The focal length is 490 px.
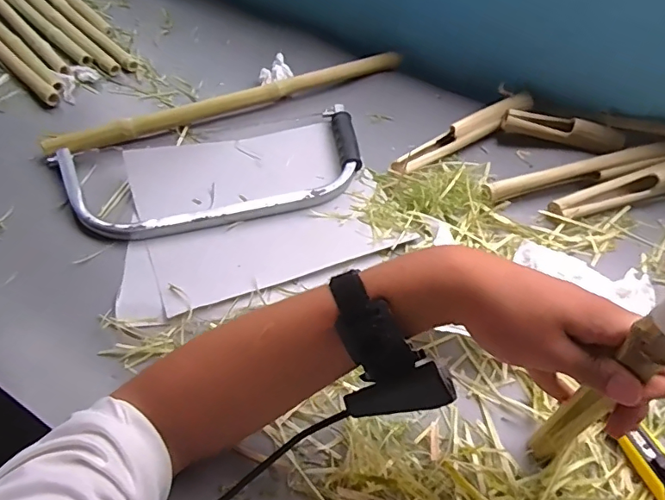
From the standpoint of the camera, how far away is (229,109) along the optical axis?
2.141 feet

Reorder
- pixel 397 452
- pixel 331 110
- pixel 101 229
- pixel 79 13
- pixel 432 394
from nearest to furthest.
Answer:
pixel 432 394 < pixel 397 452 < pixel 101 229 < pixel 331 110 < pixel 79 13

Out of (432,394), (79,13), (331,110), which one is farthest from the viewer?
(79,13)

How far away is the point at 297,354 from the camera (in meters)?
0.33

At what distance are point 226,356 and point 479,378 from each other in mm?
241

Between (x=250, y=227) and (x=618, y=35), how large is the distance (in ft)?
1.60

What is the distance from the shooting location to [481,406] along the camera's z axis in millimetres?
433

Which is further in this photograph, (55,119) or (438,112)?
(438,112)

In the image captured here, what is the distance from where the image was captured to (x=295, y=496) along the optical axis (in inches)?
14.88

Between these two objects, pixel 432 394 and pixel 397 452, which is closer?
pixel 432 394

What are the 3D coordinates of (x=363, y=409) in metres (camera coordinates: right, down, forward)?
(0.021, 0.107, 0.332)

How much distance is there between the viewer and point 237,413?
0.34m

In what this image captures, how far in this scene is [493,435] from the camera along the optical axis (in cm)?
41.4

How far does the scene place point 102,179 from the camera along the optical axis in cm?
56.2

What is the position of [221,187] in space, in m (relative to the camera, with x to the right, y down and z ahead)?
(-0.128, -0.072, 0.574)

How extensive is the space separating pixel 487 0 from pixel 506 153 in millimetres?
202

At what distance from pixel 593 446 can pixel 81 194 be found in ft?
1.82

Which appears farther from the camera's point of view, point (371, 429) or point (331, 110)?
point (331, 110)

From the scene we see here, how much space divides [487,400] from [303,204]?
10.93 inches

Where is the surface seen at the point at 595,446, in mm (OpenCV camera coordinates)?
(218, 162, 409)

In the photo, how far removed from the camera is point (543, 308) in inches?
11.13

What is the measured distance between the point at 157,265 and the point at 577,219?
470 millimetres

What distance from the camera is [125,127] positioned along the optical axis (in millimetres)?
590
